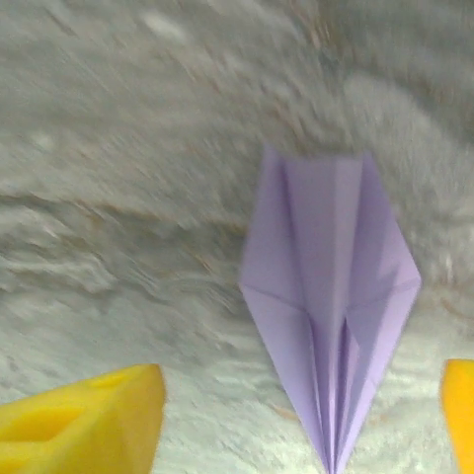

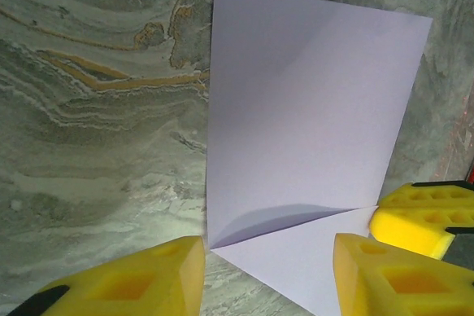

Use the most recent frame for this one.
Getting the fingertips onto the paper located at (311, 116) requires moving 2 centimetres to the right, 1 centimetre up and 7 centimetres forward.
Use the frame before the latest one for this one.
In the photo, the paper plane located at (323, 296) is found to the right of the gripper.
